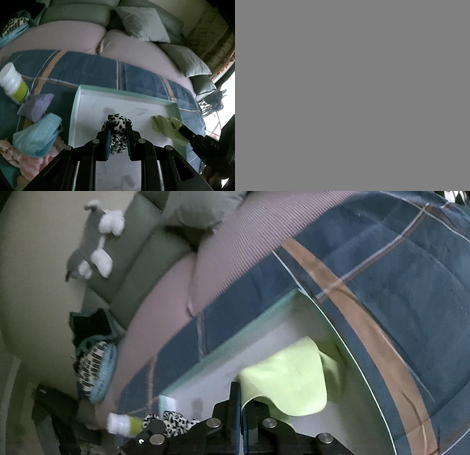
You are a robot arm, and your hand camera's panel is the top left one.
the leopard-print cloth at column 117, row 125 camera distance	106 millimeters
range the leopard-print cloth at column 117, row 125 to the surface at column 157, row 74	336 millimeters
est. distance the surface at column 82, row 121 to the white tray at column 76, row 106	33 millimeters
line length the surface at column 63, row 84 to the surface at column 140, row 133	212 millimeters
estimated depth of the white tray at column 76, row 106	156 millimeters
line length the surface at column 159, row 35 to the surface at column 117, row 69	588 millimeters
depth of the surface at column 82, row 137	150 millimeters
